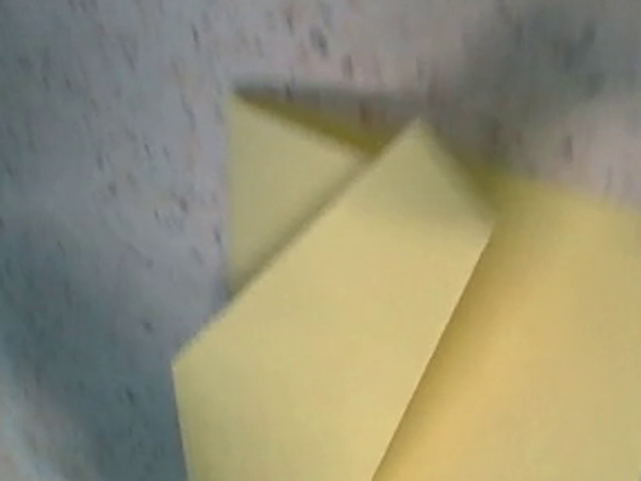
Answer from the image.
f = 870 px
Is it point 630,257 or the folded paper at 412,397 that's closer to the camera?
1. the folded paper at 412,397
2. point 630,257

2.

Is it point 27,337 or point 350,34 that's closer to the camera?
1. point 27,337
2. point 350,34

2.

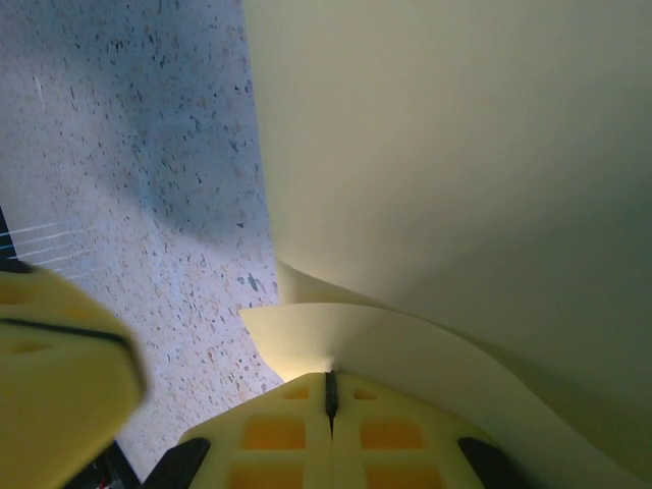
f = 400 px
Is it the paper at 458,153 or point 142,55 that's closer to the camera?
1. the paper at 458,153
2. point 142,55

1.

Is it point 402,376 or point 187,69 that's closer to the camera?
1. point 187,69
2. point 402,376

2.

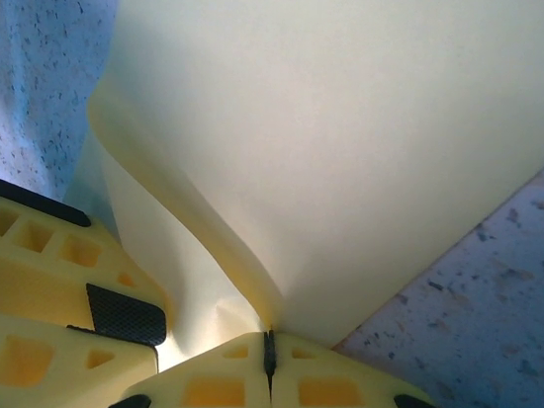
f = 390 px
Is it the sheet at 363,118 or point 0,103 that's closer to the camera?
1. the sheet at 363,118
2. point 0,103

1.

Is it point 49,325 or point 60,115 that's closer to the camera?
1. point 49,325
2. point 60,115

1.

